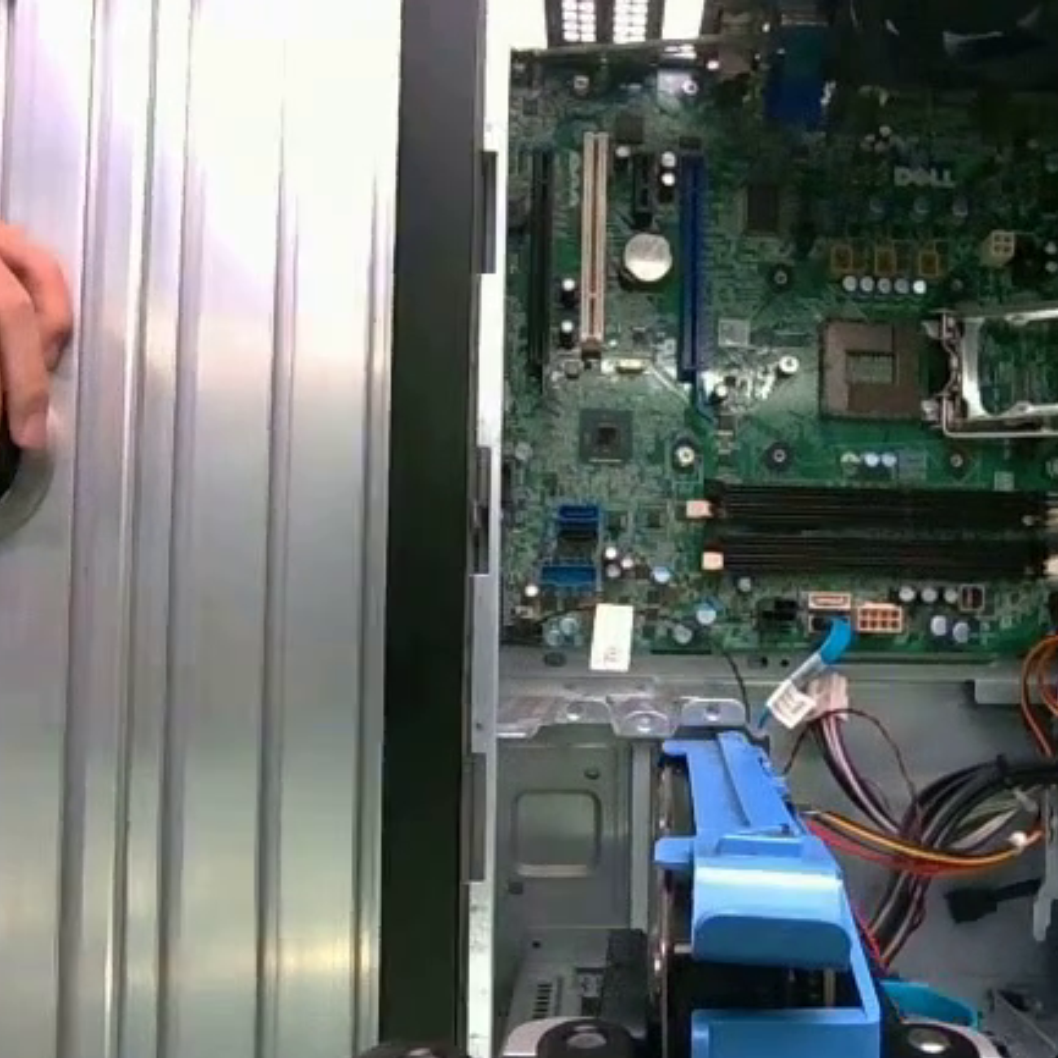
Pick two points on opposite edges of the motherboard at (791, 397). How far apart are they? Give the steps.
Actual size ≈ 22.6 cm
Edges: (784, 650), (799, 117)
Apparent size = √((799 − 784)² + (650 − 117)²) = 533 px
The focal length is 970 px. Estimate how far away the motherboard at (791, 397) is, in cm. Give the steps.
Depth = focal length × actual size / apparent size = 970 × 22.6 / 533 = 41.1 cm
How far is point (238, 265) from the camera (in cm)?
40.7
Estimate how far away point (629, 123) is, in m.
0.40
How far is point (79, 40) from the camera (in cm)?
40.7
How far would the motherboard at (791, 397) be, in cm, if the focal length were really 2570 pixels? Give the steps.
Depth = focal length × actual size / apparent size = 2570 × 22.6 / 533 = 109.0 cm
